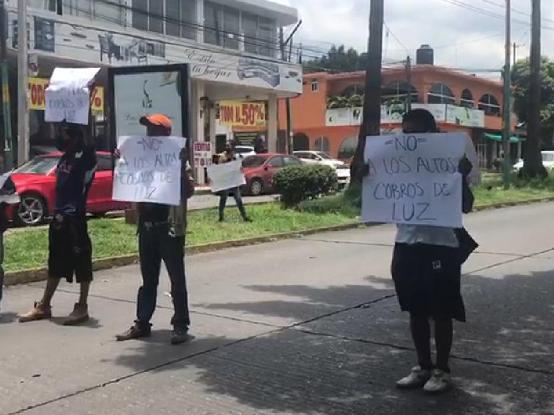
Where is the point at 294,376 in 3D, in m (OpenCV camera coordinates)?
(0.12, 1.15, 5.25)

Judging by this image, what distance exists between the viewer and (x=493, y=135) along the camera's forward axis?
174 ft

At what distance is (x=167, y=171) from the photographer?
613cm

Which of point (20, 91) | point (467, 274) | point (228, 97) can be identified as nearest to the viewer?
point (467, 274)

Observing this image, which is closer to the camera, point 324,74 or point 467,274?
point 467,274

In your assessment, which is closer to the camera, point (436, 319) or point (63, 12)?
point (436, 319)

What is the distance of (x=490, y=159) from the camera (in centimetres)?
5493

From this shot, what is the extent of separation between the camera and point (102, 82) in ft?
85.3

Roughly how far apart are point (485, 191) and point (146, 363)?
18537mm

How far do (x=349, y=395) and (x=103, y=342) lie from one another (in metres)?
2.28

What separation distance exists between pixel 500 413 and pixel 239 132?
121 ft

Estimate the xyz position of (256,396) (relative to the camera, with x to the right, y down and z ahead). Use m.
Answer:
(-0.13, 1.19, 4.85)

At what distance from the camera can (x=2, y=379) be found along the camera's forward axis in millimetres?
5191

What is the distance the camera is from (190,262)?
10702mm

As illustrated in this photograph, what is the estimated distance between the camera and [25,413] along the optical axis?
451 cm

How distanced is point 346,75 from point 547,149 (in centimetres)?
1703

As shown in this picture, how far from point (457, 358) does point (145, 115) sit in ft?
11.4

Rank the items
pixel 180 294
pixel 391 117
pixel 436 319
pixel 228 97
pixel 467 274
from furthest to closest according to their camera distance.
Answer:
pixel 391 117 → pixel 228 97 → pixel 467 274 → pixel 180 294 → pixel 436 319

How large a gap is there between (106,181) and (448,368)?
12137 mm

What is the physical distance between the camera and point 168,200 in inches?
237

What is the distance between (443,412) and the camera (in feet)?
15.0

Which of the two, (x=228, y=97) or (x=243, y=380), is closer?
(x=243, y=380)

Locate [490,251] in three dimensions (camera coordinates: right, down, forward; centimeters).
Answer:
(314, 65, 1146)
